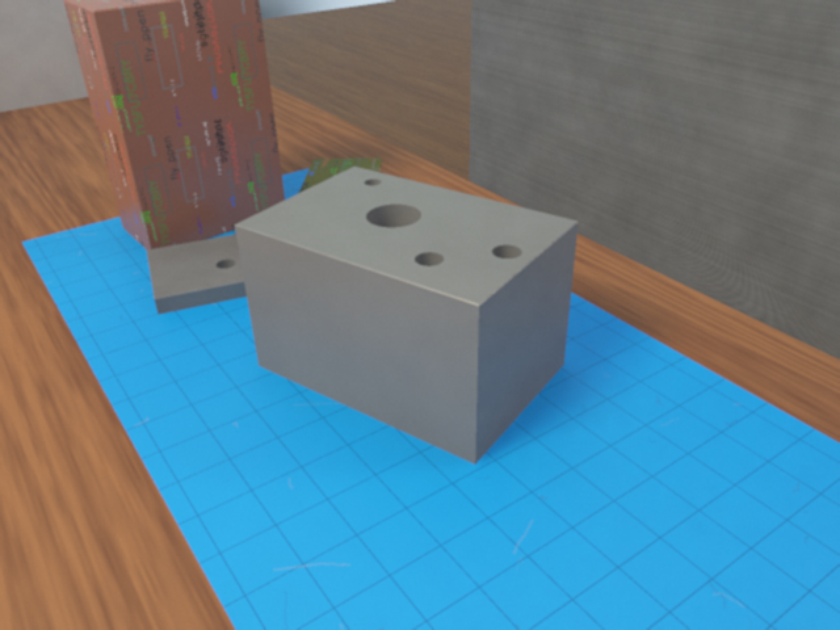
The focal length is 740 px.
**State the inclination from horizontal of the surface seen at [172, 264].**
0°

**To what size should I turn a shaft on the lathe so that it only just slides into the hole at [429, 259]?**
0.4 in

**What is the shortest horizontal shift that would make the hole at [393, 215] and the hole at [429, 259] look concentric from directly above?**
1.7 in

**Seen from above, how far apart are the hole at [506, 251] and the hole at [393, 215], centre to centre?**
2.2 in

